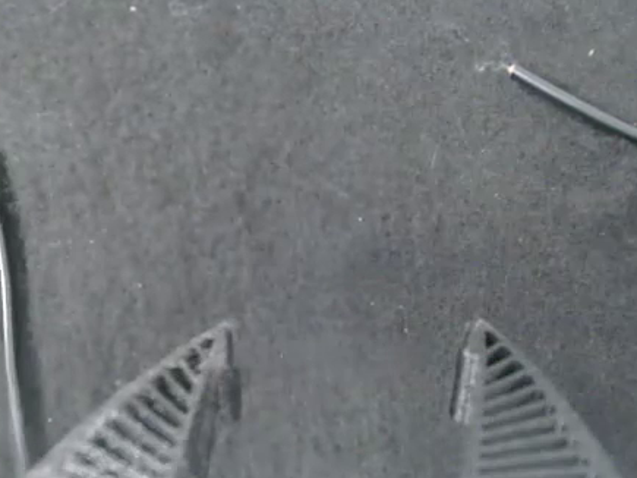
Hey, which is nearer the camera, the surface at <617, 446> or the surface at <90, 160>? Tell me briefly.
The surface at <617, 446>.
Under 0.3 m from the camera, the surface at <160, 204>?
yes
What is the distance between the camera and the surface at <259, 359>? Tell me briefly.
Looks like 0.166 m.
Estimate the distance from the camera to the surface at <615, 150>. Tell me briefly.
0.160 m from the camera.
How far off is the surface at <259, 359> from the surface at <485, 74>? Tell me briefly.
Best guess: 0.091 m.
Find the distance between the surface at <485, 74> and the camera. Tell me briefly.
Roughly 0.169 m from the viewpoint.
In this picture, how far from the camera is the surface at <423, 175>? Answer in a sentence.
Its depth is about 0.167 m.
